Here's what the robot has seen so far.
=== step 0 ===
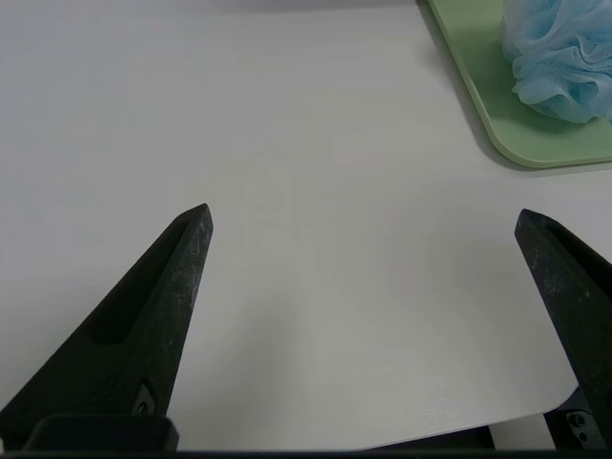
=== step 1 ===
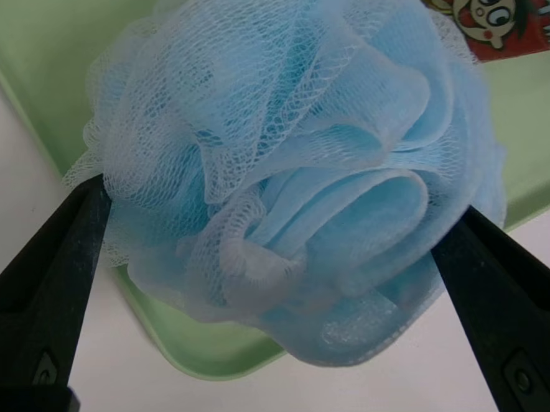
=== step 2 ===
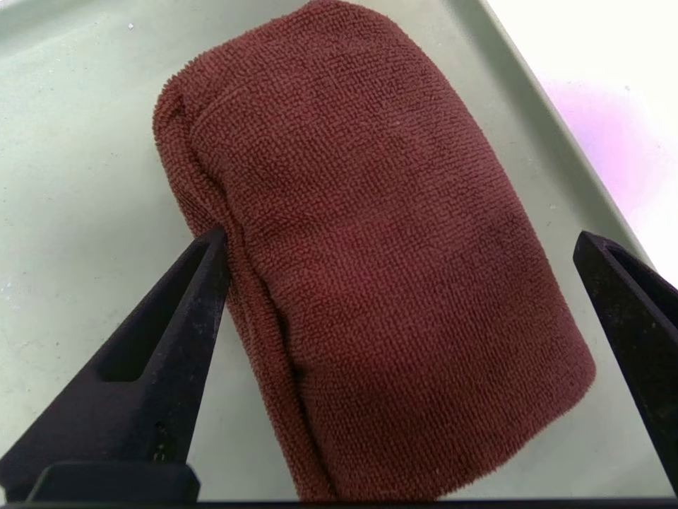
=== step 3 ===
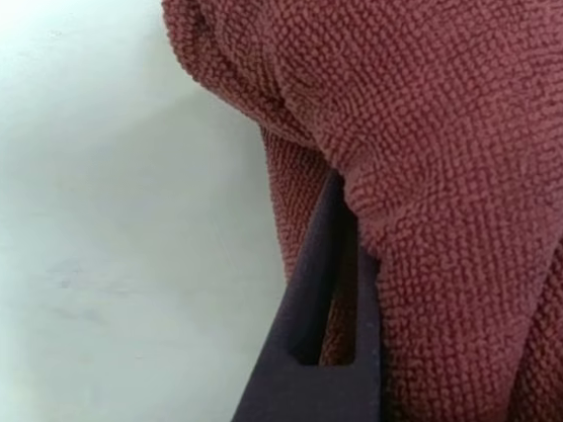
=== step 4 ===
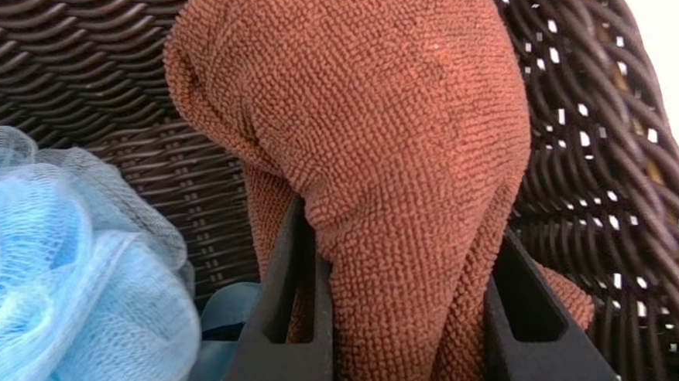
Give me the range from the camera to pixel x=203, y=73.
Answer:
0.093 meters
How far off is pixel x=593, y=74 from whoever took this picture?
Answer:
0.120 meters
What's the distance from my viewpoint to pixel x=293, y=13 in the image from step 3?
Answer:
0.088 meters
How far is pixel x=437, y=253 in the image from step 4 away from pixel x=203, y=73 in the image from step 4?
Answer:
0.054 meters
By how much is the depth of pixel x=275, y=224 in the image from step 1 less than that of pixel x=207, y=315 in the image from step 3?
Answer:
0.063 meters
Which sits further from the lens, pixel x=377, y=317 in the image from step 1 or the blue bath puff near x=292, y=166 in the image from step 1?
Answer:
Pixel x=377, y=317 in the image from step 1
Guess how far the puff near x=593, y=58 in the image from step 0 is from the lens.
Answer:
0.275 meters
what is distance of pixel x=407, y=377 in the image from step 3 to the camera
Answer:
0.079 meters
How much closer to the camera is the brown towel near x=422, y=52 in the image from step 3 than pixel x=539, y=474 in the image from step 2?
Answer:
0.069 meters
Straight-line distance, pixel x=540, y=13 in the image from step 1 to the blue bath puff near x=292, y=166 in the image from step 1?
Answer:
0.132 meters
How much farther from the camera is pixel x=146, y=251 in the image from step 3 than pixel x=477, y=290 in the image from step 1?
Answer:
0.065 meters
